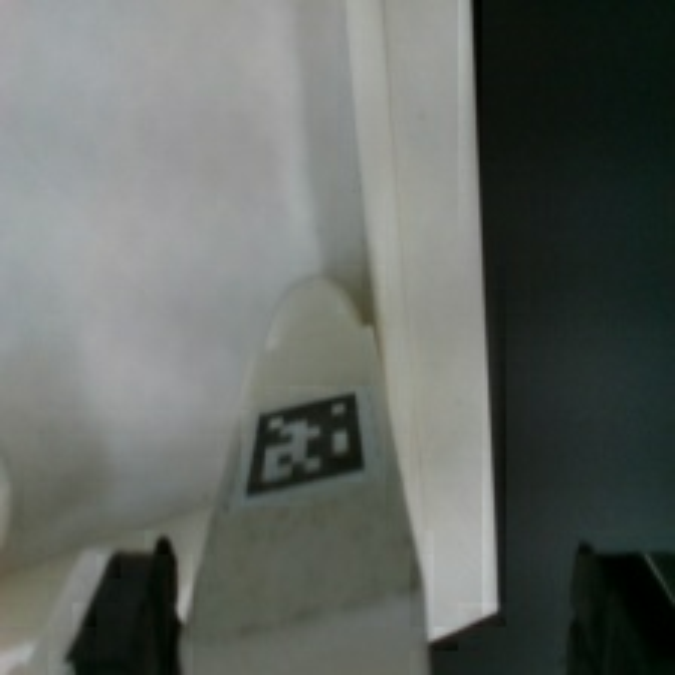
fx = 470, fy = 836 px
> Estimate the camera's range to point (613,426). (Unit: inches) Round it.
About 7 in
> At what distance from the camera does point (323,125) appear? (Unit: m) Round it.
About 0.14 m
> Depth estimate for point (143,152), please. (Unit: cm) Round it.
About 14 cm
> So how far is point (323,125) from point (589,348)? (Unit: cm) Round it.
About 10 cm
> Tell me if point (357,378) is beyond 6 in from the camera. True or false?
False
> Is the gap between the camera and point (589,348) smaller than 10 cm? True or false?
False
